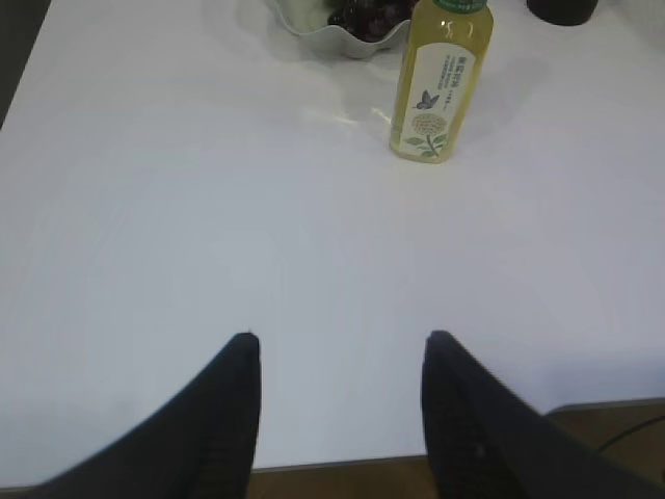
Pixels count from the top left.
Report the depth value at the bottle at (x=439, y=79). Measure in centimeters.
~38.3 cm

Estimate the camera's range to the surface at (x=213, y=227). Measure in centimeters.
~41.6 cm

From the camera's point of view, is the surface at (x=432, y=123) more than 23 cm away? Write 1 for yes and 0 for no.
1

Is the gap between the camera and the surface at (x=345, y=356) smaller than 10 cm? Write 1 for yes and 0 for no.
0

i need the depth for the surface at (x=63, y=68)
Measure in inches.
~20.2 in

